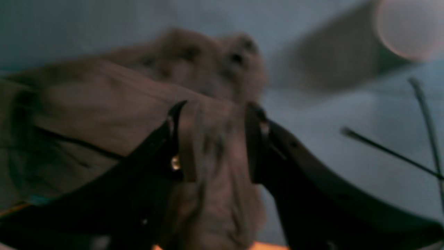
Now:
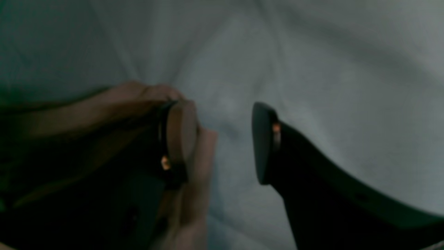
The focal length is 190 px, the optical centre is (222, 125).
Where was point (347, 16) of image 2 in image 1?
out of view
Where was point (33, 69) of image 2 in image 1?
out of view
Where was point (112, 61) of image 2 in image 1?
out of view
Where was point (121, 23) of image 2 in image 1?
out of view
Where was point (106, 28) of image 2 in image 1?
out of view
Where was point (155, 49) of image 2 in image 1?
out of view
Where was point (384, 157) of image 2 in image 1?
out of view
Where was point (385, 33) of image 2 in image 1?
out of view
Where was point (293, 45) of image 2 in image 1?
out of view
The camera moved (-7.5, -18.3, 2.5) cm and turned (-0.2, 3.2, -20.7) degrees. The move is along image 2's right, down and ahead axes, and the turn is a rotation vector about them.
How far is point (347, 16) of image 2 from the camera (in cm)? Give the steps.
Match in image 1: out of view, so can't triangulate
Estimated depth ≈ 18.1 cm
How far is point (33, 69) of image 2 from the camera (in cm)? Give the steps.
Match in image 1: out of view, so can't triangulate
Estimated depth ≈ 20.4 cm
